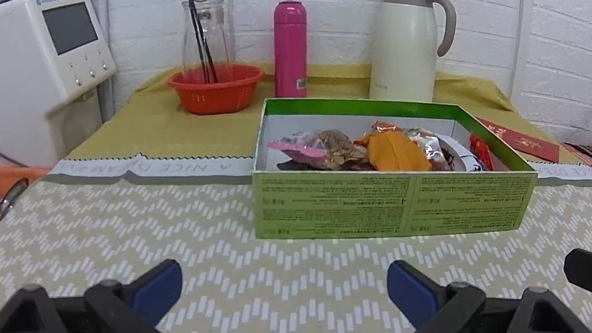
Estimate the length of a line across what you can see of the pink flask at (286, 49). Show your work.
Physical size ≈ 6.3 cm
Endpoints: (274, 49), (306, 49)
Size in pixels = 306 − 274 = 32 px
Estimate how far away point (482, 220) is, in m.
0.328
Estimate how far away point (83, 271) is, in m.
0.280
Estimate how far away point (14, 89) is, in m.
0.529
